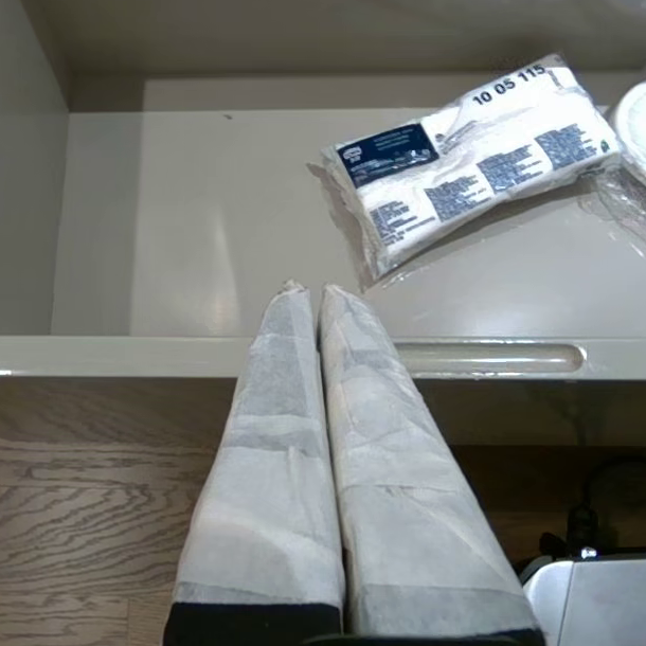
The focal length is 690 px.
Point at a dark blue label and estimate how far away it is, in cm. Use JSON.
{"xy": [400, 148], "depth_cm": 52.4}
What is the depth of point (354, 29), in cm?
52.3
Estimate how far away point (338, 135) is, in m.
0.57
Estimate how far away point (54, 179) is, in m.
0.54
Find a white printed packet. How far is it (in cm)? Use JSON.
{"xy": [518, 138], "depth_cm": 50.3}
